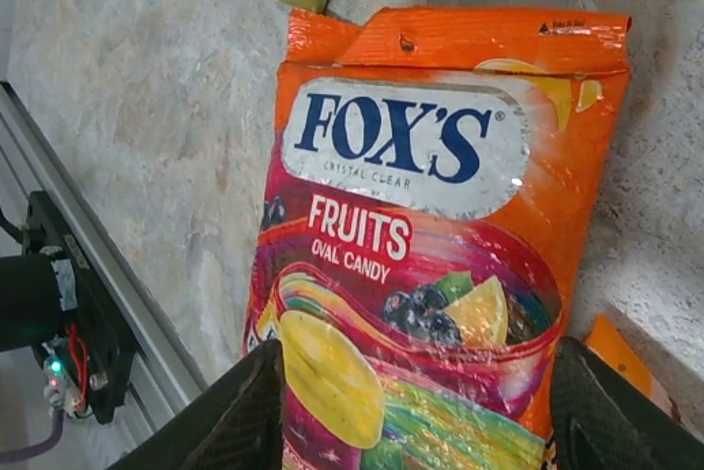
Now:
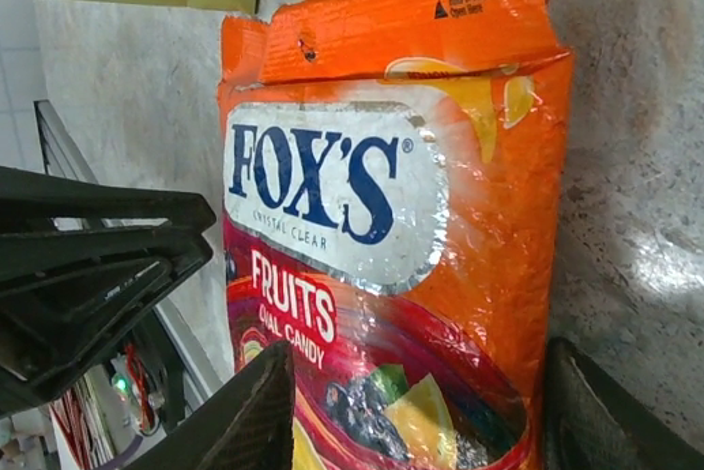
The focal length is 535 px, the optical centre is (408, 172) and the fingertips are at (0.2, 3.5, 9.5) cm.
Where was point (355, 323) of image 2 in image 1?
[430, 242]
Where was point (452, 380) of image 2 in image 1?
[513, 279]
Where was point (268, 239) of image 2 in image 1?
[341, 183]
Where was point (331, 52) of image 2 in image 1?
[430, 47]
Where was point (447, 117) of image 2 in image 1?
[534, 100]
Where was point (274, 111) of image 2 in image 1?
[362, 85]
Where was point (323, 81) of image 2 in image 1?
[416, 68]
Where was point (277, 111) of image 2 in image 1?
[366, 85]
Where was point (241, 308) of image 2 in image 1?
[287, 246]
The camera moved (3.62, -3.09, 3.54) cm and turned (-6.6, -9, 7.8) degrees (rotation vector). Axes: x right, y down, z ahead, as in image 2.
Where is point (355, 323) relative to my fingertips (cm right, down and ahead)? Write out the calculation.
Match in image 1: (430, 242)
Lens distortion: small
Without the rotation = (430, 242) rotated by (6.6, 9, -7.8) degrees = (520, 171)
Parallax in x = 520 − 355 = 165 px
Pixels from centre = 520 − 408 = 112 px
Depth = (focal length × move right − pixels from centre × move ahead) / parallax = (535 × 3.62 − 112 × 3.54) / 165 = (1936.7 − 396.48) / 165 = 1540.22 / 165 = 9.3 cm
Right of the camera = (x − centre x) × depth / focal length = (355 − 408) × 9.3 / 535 = -0.9 cm
Down from the camera = (y − centre y) × depth / focal length = (323 − 172) × 9.3 / 535 = 2.6 cm
Offset = (right, down, depth) − fingertips = (-0.9, 2.6, 9.3) − (0.2, 3.5, 9.5) = (-1.1, -0.9, -0.2) cm
Between the fingers? yes
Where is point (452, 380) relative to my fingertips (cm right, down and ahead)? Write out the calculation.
Match in image 1: (513, 279)
Lens distortion: small
Without the rotation = (513, 279) rotated by (6.6, 9, -7.8) degrees = (611, 198)
Parallax in y = 198 − 380 = -182 px
Pixels from centre = 198 − 172 = 26 px
Depth = (focal length × move down − pixels from centre × move ahead) / parallax = (535 × (-3.09) − 26 × 3.54) / (-182) = (-1653.15 − 92.04) / (-182) = -1745.19 / (-182) = 9.6 cm
Right of the camera = (x − centre x) × depth / focal length = (452 − 408) × 9.6 / 535 = 0.8 cm
Down from the camera = (y − centre y) × depth / focal length = (380 − 172) × 9.6 / 535 = 3.7 cm
Offset = (right, down, depth) − fingertips = (0.8, 3.7, 9.6) − (0.2, 3.5, 9.5) = (0.6, 0.2, 0.1) cm
Between the fingers? yes
